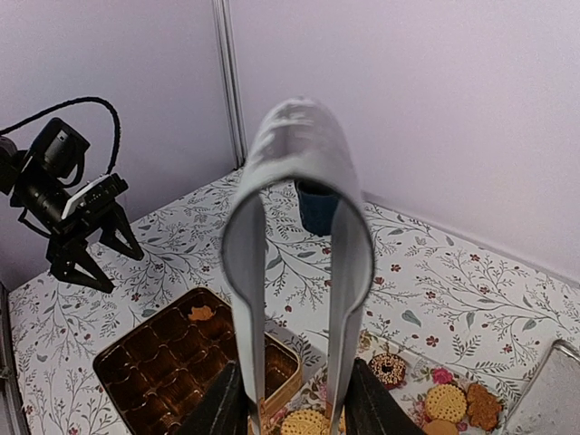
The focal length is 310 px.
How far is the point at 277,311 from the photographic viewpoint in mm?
408

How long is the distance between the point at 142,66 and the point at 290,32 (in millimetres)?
339

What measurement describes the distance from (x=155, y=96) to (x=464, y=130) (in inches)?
25.68

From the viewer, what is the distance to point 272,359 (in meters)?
0.318

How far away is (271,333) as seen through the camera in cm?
37.8

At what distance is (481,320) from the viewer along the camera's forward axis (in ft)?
1.145

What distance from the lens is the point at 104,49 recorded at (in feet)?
1.668

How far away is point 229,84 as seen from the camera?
0.768m

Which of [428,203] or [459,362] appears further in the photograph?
[428,203]

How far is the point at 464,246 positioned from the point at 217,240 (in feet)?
1.458

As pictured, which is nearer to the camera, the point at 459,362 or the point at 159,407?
the point at 159,407

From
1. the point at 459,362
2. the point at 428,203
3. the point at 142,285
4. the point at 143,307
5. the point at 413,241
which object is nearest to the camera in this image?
the point at 459,362

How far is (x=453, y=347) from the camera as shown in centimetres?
32.4

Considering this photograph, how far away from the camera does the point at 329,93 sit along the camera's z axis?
596mm

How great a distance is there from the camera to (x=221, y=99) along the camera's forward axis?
0.785 metres

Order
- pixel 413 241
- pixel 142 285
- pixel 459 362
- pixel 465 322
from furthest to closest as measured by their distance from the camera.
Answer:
pixel 413 241 > pixel 142 285 > pixel 465 322 > pixel 459 362

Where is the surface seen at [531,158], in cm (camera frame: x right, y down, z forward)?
(37.4, -8.9, 37.5)

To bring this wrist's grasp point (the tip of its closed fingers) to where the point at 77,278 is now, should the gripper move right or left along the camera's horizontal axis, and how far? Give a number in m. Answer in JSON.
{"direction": "left", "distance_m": 0.261}

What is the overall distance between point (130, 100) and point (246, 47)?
31.0cm

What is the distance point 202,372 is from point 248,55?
691mm

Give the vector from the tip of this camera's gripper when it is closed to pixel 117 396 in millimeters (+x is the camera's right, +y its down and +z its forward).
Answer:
(-182, 135, 154)

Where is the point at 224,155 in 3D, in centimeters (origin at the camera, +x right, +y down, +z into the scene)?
(-19.1, -17.1, 85.8)

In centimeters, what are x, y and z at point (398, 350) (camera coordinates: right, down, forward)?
(12.9, 16.3, 33.4)

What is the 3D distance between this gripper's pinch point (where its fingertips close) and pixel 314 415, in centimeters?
23.1

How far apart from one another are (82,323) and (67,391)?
0.413 feet

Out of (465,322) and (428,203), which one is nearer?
(465,322)

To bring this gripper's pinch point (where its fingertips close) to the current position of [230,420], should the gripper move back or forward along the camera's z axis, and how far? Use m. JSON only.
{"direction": "back", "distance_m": 0.025}
